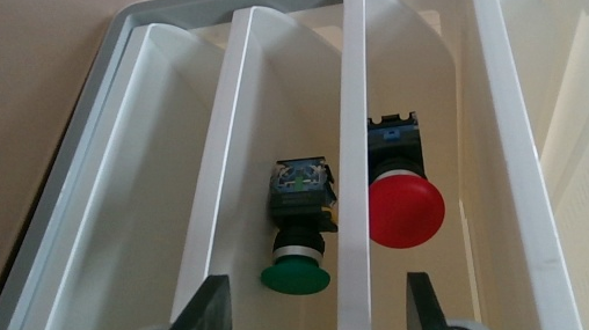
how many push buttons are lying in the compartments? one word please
two
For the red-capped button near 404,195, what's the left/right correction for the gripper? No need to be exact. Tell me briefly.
Roughly 3 centimetres to the right.
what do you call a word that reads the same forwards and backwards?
a palindrome
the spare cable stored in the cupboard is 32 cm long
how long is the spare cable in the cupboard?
the spare cable is 32 cm long.
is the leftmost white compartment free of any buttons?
yes, no buttons in it
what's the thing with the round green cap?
a push button
